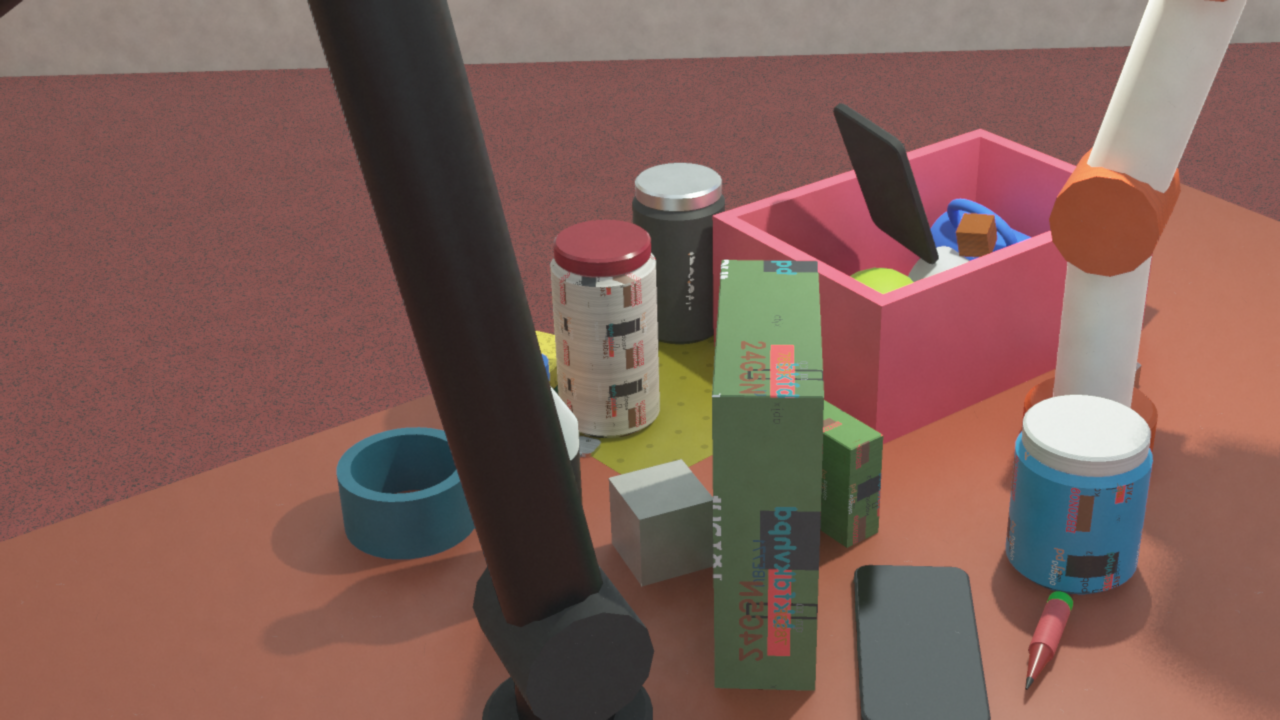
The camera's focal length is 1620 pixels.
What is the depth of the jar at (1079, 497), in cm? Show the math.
Actual size ≈ 12.9 cm
Endpoints: (1070, 593), (1089, 396)
Apparent size = √((1089 - 1070)² + (593 - 396)²) = 198 px
Depth = focal length × actual size / apparent size = 1620 × 12.9 / 198 = 105.5 cm
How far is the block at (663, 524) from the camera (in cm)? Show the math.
Actual size ≈ 7.4 cm
Endpoints: (649, 468), (676, 576)
Apparent size = √((676 - 649)² + (576 - 468)²) = 111 px
Depth = focal length × actual size / apparent size = 1620 × 7.4 / 111 = 108.0 cm
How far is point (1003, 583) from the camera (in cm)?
106.7
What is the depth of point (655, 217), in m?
1.31
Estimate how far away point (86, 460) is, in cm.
243.9
